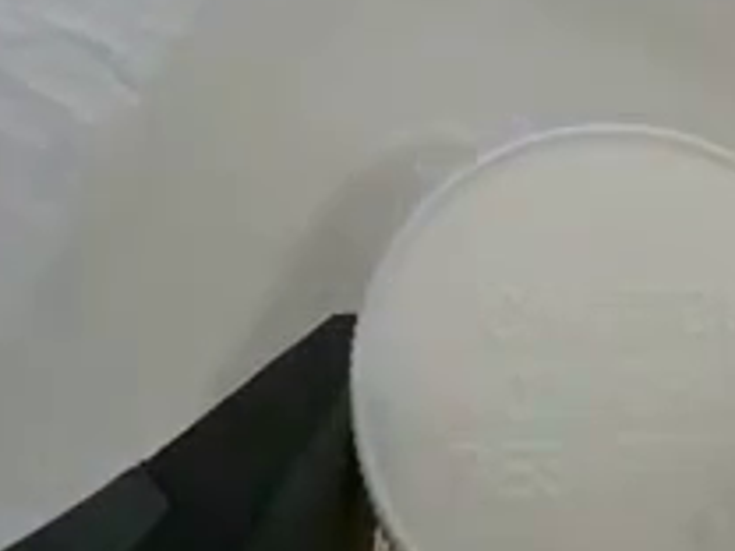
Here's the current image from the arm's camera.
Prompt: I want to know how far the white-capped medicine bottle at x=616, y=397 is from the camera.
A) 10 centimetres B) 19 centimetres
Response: A

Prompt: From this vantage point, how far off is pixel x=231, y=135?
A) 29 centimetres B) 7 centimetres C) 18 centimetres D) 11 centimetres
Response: C

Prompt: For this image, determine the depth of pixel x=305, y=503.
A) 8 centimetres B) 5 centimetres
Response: A

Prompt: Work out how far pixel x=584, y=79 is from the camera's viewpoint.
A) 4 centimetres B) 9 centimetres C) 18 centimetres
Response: C

